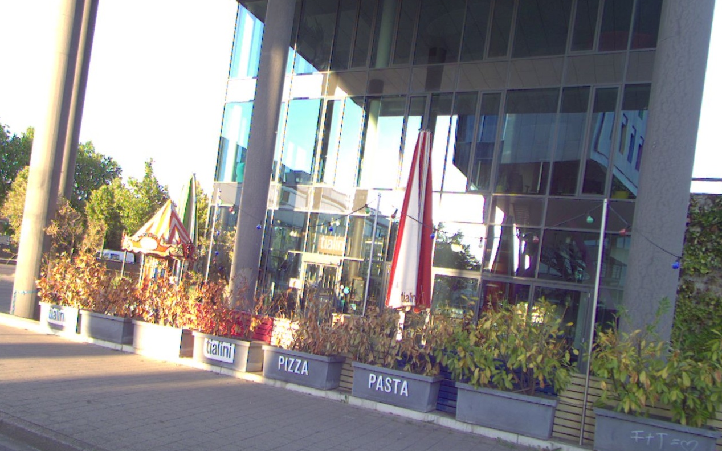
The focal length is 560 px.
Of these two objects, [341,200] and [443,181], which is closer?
[443,181]

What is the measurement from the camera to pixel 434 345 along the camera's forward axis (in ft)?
21.2

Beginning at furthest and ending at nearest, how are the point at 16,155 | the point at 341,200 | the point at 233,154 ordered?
1. the point at 16,155
2. the point at 233,154
3. the point at 341,200

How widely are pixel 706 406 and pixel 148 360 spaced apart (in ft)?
22.6

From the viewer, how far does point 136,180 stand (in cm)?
3107

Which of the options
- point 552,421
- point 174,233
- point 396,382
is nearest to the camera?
point 552,421

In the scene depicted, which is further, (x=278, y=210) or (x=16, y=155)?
(x=16, y=155)

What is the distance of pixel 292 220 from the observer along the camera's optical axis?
20069 mm

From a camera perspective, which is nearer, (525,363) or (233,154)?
(525,363)

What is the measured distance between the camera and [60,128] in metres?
11.2

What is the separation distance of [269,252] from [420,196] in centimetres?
829

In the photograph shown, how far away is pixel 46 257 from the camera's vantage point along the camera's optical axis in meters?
9.38

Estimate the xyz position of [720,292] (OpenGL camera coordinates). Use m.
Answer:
(10.38, -1.94, -17.52)

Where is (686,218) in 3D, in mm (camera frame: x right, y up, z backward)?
(4189, 58, -7857)

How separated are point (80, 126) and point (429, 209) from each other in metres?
8.75

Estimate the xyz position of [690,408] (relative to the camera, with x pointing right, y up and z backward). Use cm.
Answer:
(316, -172, -566)

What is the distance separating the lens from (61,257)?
11350mm

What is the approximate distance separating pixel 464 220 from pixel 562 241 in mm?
2912

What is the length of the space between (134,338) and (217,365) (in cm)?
193

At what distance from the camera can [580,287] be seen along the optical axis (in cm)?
1414

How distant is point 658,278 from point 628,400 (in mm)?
2503

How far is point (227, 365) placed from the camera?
756 cm

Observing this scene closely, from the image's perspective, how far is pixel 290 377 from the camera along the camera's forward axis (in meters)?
7.13
